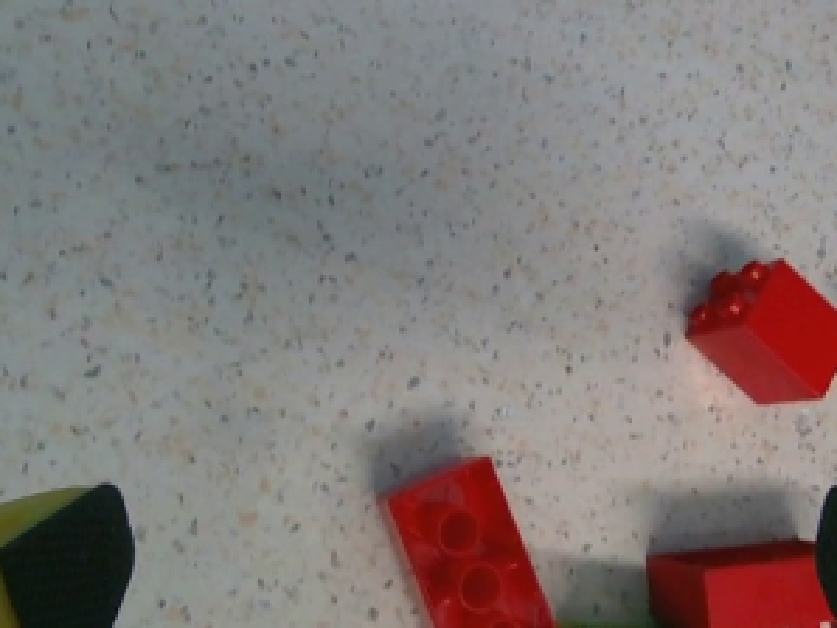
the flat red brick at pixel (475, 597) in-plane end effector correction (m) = 0.000 right; 0.099 down
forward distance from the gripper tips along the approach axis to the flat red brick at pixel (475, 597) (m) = 0.067
